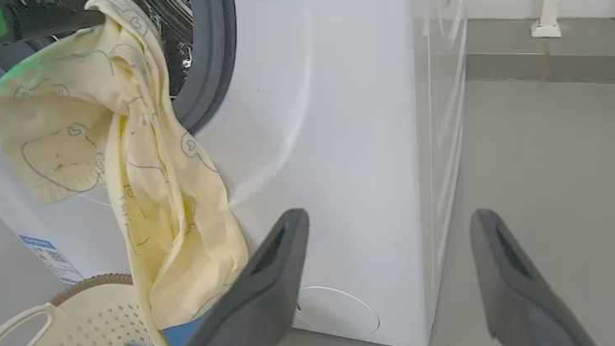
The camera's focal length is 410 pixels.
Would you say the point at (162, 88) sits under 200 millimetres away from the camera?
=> no
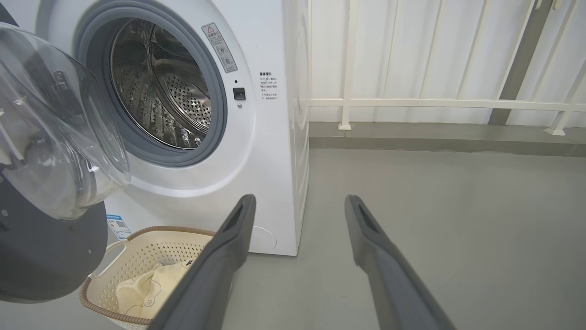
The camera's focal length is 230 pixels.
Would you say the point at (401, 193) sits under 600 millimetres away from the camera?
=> no
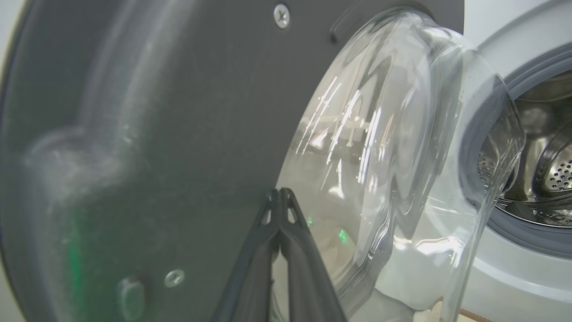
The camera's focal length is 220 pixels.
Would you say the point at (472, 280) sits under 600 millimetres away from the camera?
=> yes
